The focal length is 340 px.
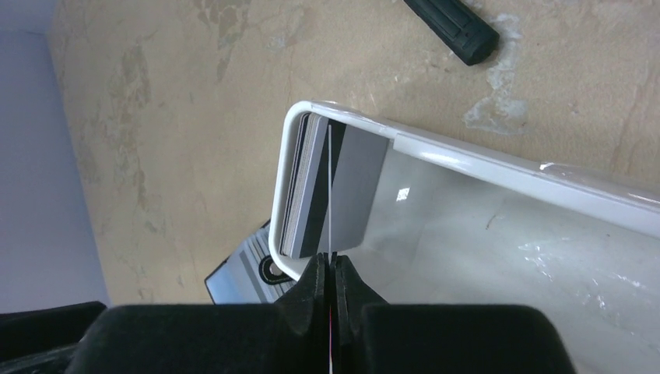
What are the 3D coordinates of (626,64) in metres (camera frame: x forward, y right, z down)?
(0.136, 0.119, -0.052)

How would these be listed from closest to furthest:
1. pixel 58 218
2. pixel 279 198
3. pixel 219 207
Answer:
pixel 279 198 → pixel 219 207 → pixel 58 218

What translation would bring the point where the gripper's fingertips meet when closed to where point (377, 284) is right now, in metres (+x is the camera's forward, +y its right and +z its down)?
(0.076, 0.030, 0.026)

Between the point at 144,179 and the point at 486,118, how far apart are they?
0.45 m

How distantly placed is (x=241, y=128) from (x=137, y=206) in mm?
287

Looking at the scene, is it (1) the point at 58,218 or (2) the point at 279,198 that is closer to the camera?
(2) the point at 279,198

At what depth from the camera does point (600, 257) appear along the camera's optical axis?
14.8 centimetres

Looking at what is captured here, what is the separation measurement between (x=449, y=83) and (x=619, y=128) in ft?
0.26

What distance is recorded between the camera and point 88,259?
66.4 cm

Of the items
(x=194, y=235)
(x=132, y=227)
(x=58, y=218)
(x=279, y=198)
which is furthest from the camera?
(x=58, y=218)

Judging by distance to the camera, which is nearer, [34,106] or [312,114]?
[312,114]

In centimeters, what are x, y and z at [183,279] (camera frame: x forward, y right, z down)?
(42.5, -19.3, 11.2)

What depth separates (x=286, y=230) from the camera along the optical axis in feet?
0.64

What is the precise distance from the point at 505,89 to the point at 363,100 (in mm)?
85

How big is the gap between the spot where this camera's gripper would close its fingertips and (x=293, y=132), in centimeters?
7.5

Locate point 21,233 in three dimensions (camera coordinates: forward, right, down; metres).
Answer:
(0.607, -0.572, 0.077)

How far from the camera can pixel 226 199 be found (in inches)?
13.24

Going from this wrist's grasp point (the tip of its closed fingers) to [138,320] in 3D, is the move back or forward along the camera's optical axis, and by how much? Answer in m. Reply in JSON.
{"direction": "back", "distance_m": 0.112}

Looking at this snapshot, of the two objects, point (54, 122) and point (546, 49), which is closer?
point (546, 49)

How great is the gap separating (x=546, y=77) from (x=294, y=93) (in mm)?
166

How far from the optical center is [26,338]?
0.869 ft

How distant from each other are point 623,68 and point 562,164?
0.04 meters

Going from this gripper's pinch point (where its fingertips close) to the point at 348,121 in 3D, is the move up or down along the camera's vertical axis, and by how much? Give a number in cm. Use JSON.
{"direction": "up", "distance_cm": 6.7}

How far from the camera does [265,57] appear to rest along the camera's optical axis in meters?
0.27

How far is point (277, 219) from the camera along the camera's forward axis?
0.635ft

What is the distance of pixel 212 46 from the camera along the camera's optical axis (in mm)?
318

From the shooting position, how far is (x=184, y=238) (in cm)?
40.8
